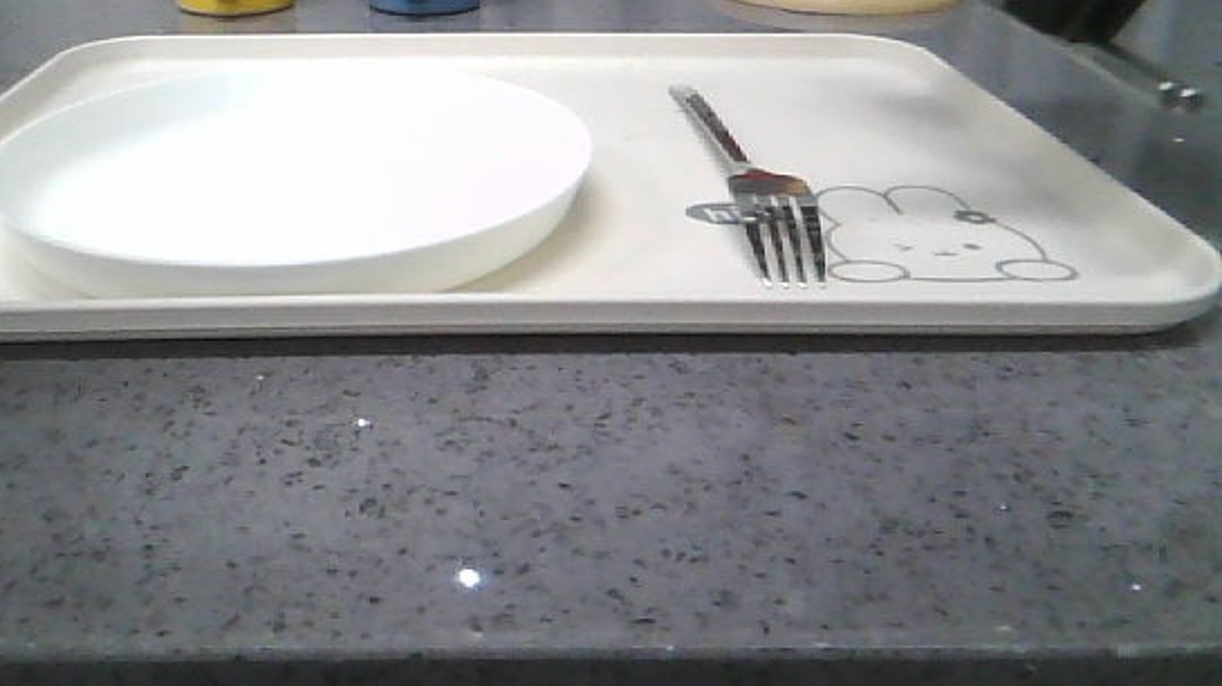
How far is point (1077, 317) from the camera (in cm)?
26.8
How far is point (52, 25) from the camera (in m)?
0.861
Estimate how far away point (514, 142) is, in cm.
39.6
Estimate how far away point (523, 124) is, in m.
0.395
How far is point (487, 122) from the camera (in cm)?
40.9
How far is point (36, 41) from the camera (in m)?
0.869
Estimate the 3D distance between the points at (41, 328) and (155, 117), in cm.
15.1
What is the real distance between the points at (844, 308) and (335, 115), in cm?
22.8
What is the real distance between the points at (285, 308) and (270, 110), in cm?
17.6
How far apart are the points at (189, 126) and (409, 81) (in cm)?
8.4
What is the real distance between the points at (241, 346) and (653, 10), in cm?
61.8
